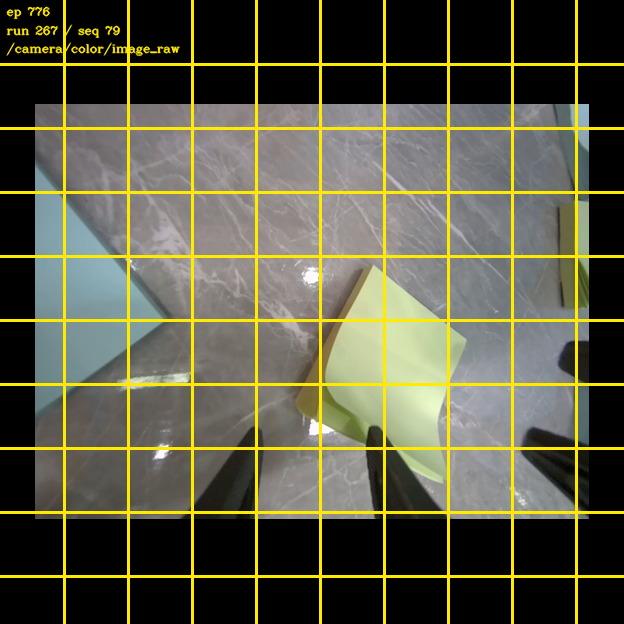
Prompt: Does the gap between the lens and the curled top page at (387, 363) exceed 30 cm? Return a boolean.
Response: False

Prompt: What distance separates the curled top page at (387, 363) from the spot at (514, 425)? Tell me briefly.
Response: Estimated: 12.6 cm.

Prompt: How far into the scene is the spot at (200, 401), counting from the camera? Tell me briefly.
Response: 10.5 cm, roughly.

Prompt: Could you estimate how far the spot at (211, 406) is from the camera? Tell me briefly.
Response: 10.6 cm or so.

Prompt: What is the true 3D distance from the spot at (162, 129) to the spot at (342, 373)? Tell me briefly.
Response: Approximately 12.7 cm.

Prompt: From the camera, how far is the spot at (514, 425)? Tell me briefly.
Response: Roughly 16.6 cm.

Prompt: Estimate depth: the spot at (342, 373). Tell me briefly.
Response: Estimated at 11.1 cm.

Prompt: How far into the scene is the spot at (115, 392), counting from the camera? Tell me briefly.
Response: Estimated at 9.6 cm.

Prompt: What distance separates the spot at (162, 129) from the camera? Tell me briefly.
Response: Roughly 9.8 cm.

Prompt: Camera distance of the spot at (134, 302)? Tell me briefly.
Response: The depth is 9.1 cm.

